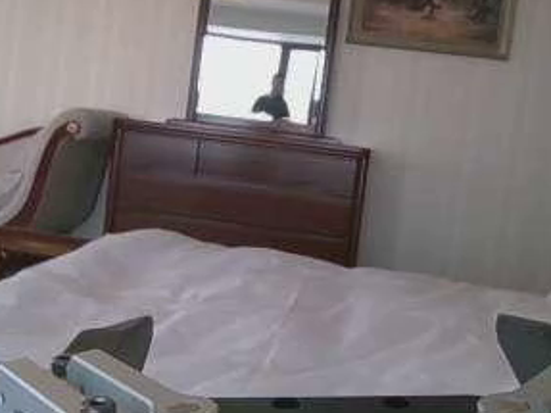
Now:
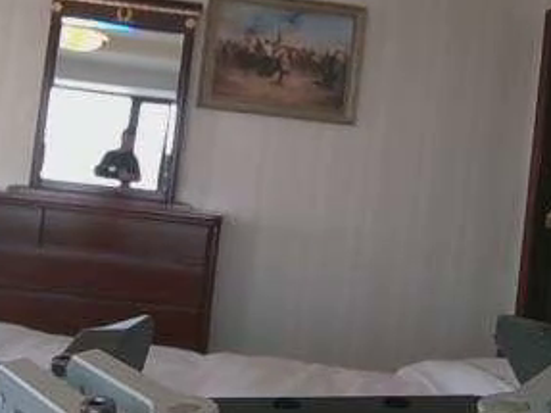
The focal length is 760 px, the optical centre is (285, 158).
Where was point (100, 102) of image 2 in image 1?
[253, 48]
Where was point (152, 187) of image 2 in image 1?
[302, 121]
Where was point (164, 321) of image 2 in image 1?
[312, 251]
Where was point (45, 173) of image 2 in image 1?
[200, 109]
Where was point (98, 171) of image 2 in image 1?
[251, 109]
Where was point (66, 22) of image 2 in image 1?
out of view
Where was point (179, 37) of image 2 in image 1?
out of view
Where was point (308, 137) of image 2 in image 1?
[459, 72]
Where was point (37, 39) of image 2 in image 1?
out of view
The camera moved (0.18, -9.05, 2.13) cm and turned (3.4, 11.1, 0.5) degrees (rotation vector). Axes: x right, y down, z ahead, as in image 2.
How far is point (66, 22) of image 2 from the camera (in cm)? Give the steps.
In image 1: out of view, so can't triangulate
Depth by eye ≈ 363.0 cm
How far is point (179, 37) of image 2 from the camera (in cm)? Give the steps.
In image 1: out of view, so can't triangulate
Depth by eye ≈ 368.6 cm
